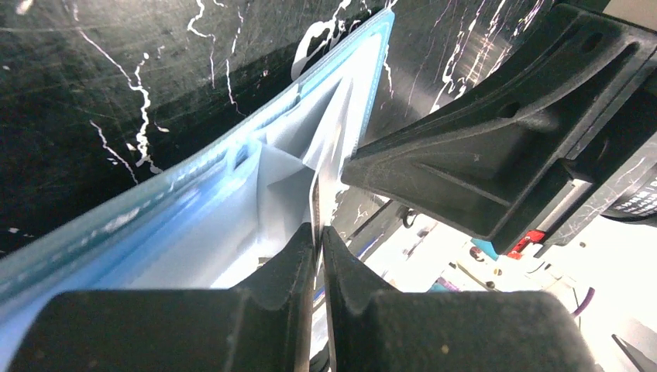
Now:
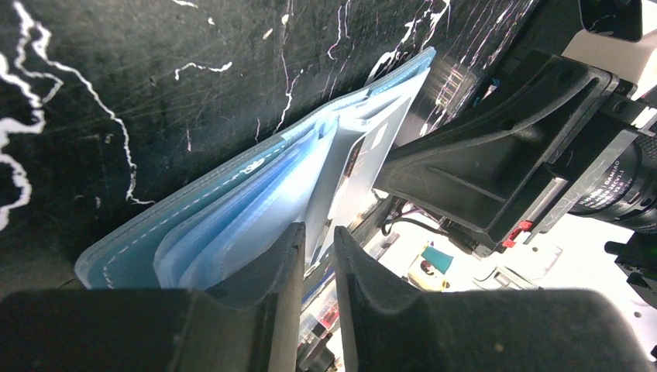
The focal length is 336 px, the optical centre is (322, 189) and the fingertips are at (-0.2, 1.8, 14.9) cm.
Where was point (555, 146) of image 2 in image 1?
[576, 137]
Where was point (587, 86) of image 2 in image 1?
[621, 55]
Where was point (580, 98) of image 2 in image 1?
[611, 73]
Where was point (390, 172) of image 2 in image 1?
[368, 168]
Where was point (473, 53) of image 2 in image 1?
[489, 16]
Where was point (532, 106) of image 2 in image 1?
[544, 85]
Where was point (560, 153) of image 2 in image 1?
[583, 147]
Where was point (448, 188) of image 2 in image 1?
[442, 188]
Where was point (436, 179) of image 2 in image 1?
[426, 176]
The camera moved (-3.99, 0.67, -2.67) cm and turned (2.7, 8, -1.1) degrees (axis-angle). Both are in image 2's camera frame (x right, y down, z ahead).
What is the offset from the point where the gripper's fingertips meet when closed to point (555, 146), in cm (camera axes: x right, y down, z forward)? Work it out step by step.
Match in image 1: (576, 137)
Lens distortion: small
Without the rotation = (576, 137) rotated by (-2.7, -8, 1.1) degrees = (508, 161)
Shift in x = 508 - 555 = -47 px
Pixels from centre = 508 - 322 = 186 px
Depth = (focal length * move right - pixels from centre * move ahead) / shift = (336 * (-3.99) - 186 * (-2.67)) / (-47) = (-1340.64 - (-496.62)) / (-47) = -844.02 / (-47) = 18.0 cm
Right of the camera ~ 12.7 cm
Down from the camera ~ -2.3 cm
From the fingertips = (right, down, depth) - fingertips = (12.7, -2.3, 18.0) - (-0.2, 1.8, 14.9) = (12.9, -4.1, 3.1) cm
Between the fingers? no
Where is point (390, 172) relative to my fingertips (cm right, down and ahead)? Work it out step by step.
Match in image 1: (368, 168)
Lens distortion: small
Without the rotation = (368, 168) rotated by (-2.7, -8, 1.1) degrees = (321, 184)
Shift in x = 321 - 390 = -69 px
Pixels from centre = 321 - 322 = -1 px
Depth = (focal length * move right - pixels from centre * move ahead) / shift = (336 * (-3.99) - (-1) * (-2.67)) / (-69) = (-1340.64 - 2.67) / (-69) = -1343.31 / (-69) = 19.5 cm
Right of the camera = (x - centre x) * depth / focal length = (390 - 322) * 19.5 / 336 = 3.9 cm
Down from the camera = (y - centre y) * depth / focal length = (172 - 189) * 19.5 / 336 = -1.0 cm
From the fingertips = (right, down, depth) - fingertips = (3.9, -1.0, 19.5) - (-0.2, 1.8, 14.9) = (4.1, -2.8, 4.6) cm
Between the fingers? no
